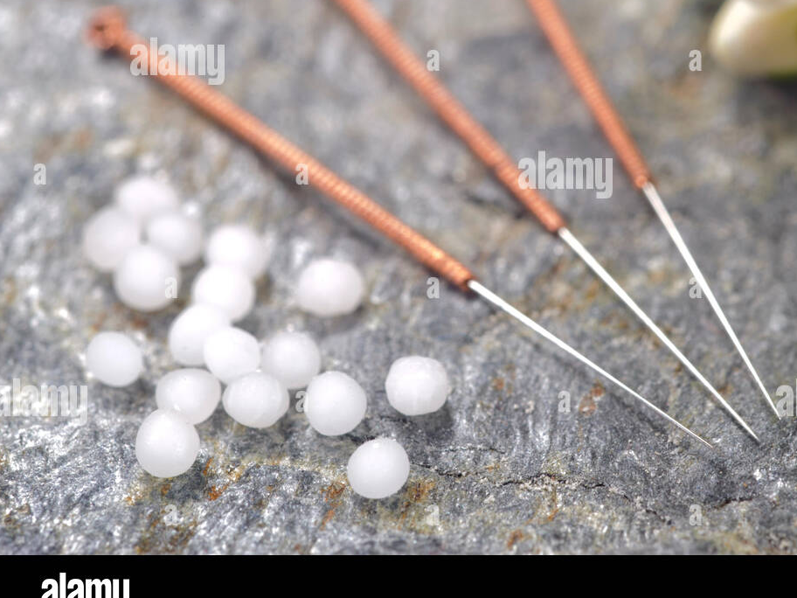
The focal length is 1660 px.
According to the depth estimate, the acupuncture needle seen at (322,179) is 92 mm from the camera.
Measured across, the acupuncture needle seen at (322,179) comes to 1 mm.
